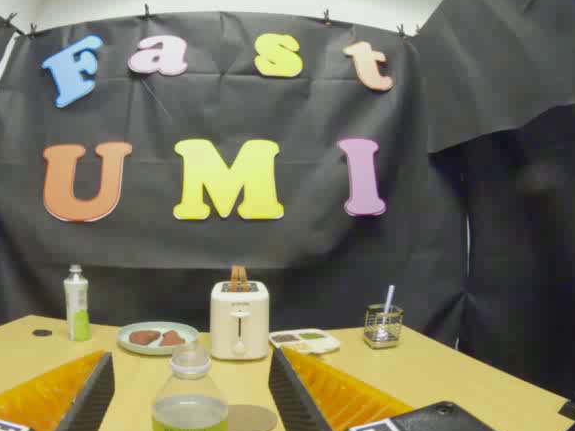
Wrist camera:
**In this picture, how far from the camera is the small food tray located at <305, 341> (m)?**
In camera coordinates, the small food tray located at <305, 341> has a depth of 0.707 metres.

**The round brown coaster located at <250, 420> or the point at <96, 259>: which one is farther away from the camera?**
Out of the round brown coaster located at <250, 420> and the point at <96, 259>, the one further from the camera is the point at <96, 259>.

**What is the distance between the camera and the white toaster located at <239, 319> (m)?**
In camera coordinates, the white toaster located at <239, 319> has a depth of 0.609 metres.

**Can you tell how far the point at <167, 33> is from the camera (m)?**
The camera's distance to the point at <167, 33> comes out to 1.007 metres.

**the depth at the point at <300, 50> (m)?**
The distance from the camera to the point at <300, 50> is 1.105 metres.

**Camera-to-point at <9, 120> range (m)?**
The distance between the lens and the point at <9, 120> is 0.765 metres.

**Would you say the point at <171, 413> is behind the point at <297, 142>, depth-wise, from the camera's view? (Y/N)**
N

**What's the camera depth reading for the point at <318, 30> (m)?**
The estimated depth of the point at <318, 30> from the camera is 1.145 metres.

